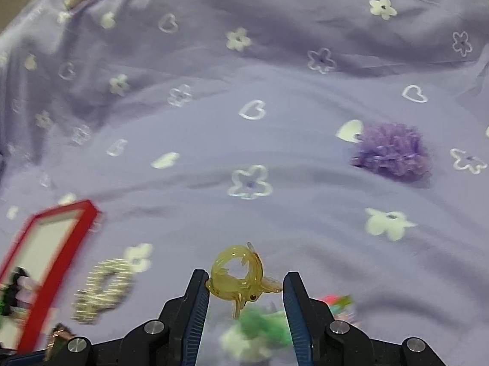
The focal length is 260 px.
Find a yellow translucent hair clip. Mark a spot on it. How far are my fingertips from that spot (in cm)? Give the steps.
Where the fingertips would meet: pixel (245, 282), depth ≈ 12.9 cm
Yellow translucent hair clip: pixel (239, 290), depth ≈ 12.4 cm
Forward = object depth - fingertip depth = 12.4 - 12.9 = -0.5 cm
Right of the fingertips ≈ -0.3 cm
Down from the fingertips ≈ 0.2 cm
Distance = √(forward² + right² + down²) = √((-0.5)² + (-0.3)² + 0.2²) = 0.6 cm
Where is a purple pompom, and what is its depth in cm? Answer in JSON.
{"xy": [391, 147], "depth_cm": 21.5}
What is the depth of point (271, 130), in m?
0.33
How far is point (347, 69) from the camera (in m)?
0.33
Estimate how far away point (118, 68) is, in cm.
42.6
